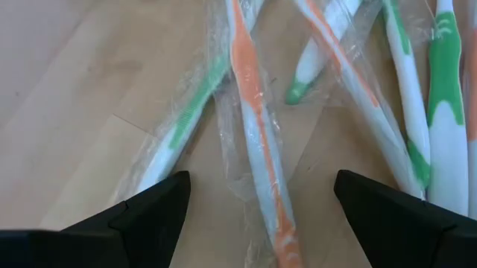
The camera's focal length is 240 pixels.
The orange-white toothbrush — how much sideways and how much up or down to line up in inches? Answer in a sentence. In the plane perpendicular to the gripper's axis, the tool must move to align with the orange-white toothbrush by 0.1 inches left and 0.8 inches up.
